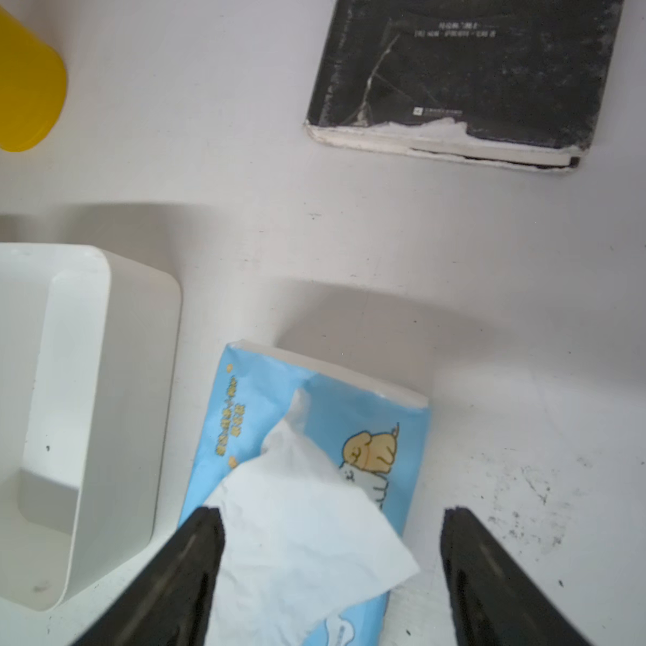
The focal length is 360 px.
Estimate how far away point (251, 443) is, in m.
0.167
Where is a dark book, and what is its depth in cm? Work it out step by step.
Position in the image: (452, 79)
Opposite edges: (322, 58), (604, 87)
Size in the image = √((604 - 322)² + (87 - 58)²) = 283 px
Real size ≈ 14.9 cm
Distance = focal length · real size / size in the image = 360 · 14.9 / 283 = 19.0 cm
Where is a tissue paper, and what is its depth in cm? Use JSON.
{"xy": [316, 553], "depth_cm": 14.5}
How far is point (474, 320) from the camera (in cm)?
19.8
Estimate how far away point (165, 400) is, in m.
0.237
